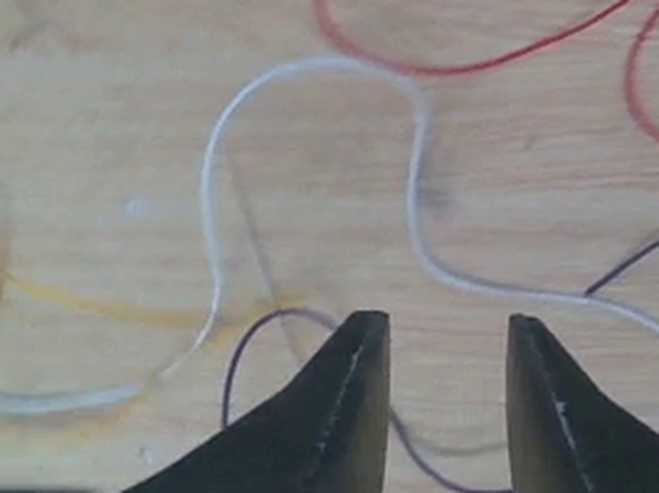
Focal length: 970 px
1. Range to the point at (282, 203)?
About 33.5 centimetres
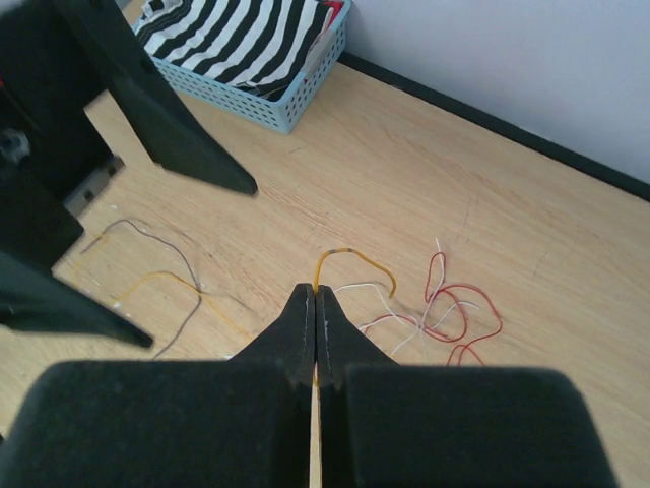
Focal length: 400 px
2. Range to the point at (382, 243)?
About 52.4 centimetres
